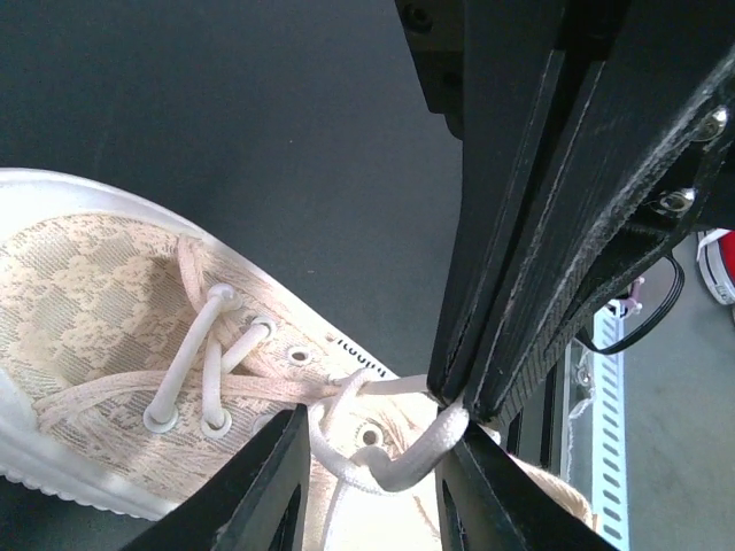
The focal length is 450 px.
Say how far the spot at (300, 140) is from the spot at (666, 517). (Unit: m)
About 0.372m.
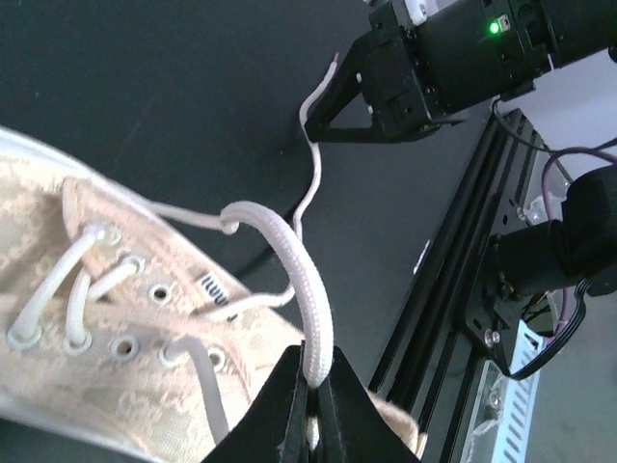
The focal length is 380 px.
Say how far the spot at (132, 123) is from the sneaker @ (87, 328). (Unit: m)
About 0.133m.
